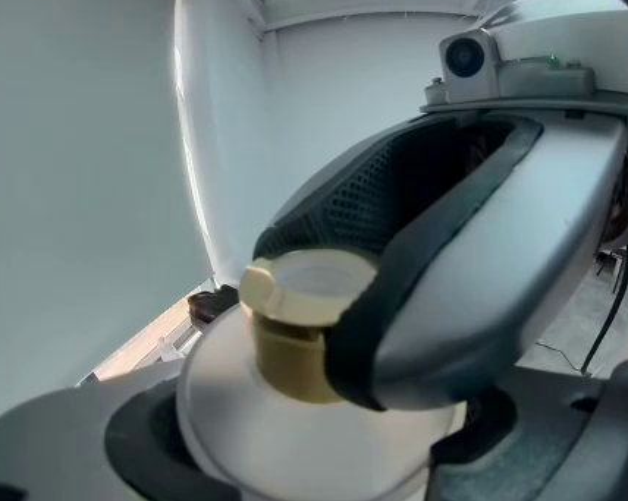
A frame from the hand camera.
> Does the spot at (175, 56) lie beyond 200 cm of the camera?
No.
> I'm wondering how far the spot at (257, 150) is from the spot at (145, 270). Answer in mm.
approx 1239 mm
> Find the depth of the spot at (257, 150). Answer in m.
About 1.666 m from the camera.
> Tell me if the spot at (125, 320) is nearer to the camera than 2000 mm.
Yes.
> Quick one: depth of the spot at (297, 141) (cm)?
About 204.2 cm from the camera.
